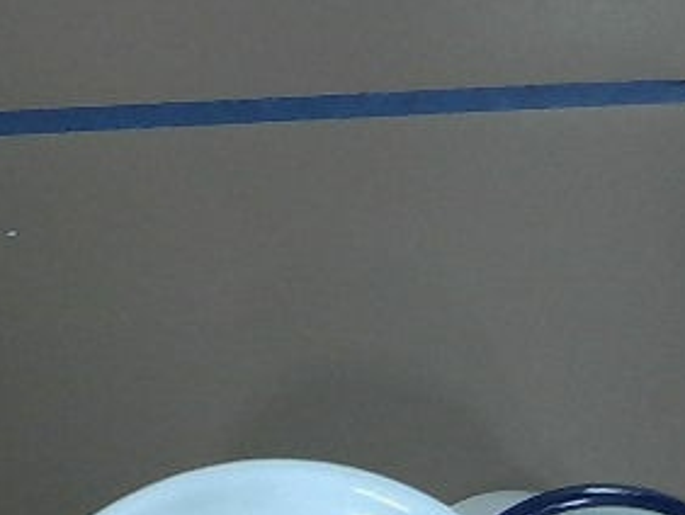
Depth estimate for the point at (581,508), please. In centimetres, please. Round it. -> 37 centimetres from the camera.
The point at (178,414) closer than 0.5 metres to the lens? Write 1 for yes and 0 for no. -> 1
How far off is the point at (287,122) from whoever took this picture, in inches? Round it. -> It's 17 inches away.
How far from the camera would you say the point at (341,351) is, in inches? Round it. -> The camera is 16 inches from the point at (341,351).
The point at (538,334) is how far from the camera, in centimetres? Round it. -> Its depth is about 43 centimetres.
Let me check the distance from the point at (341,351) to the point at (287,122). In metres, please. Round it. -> ~0.09 metres
